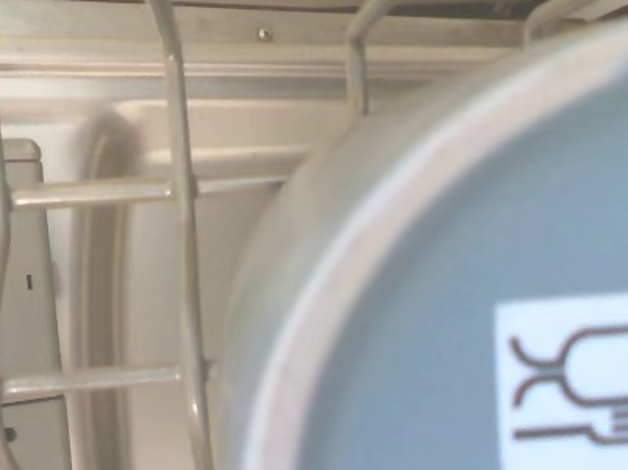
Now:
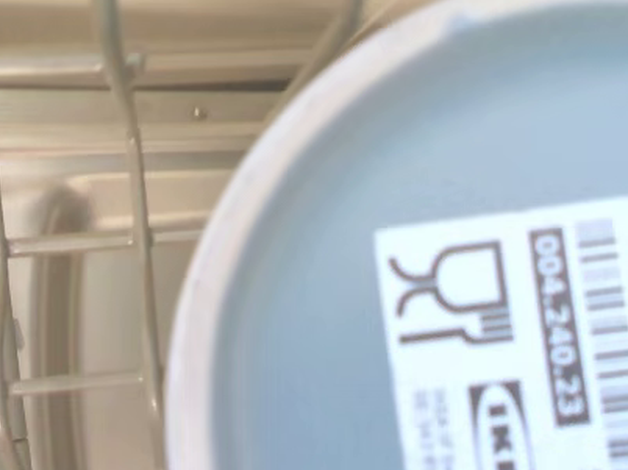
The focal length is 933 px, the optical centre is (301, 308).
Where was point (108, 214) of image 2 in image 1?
[158, 147]
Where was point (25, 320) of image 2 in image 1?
[66, 264]
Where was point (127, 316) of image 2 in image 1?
[177, 263]
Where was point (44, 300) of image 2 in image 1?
[86, 242]
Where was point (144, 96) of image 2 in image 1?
[203, 13]
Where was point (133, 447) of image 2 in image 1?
[180, 409]
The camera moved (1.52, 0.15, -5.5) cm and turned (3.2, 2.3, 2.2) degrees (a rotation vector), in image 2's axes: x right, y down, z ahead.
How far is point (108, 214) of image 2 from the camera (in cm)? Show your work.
Match in image 1: (158, 147)
Lens distortion: small
With the camera's turn undone = (158, 147) rotated by (-3.2, -2.3, -2.2) degrees = (116, 206)
Shift in x = 116 − 108 = 8 px, too small to triangulate
Depth by eye ≈ 47.2 cm
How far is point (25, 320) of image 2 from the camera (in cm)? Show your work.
Match in image 1: (66, 264)
Lens distortion: small
With the camera's turn undone = (66, 264) rotated by (-3.2, -2.3, -2.2) degrees = (25, 326)
Shift in y = 326 − 320 = 6 px, too small to triangulate
Depth by eye ≈ 44.8 cm
